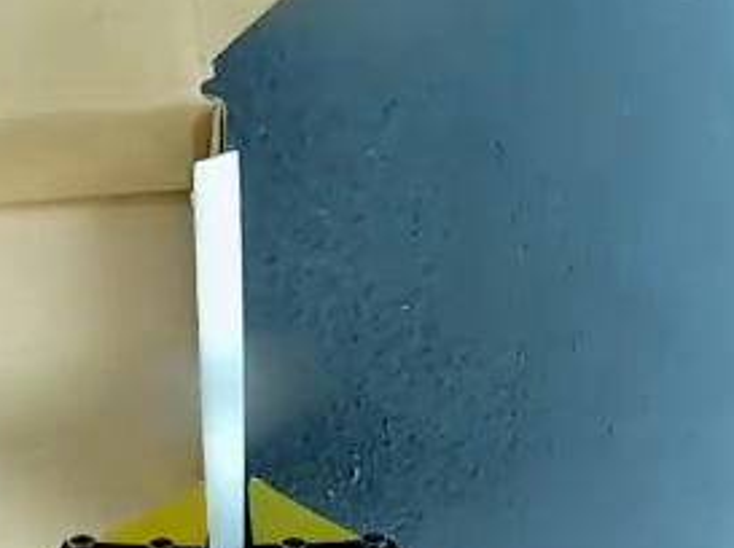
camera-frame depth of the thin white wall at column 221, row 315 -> About 7.5 centimeters
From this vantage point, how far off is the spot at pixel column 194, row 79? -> About 10.0 centimeters
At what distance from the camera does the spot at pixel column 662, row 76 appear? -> About 13.9 centimeters
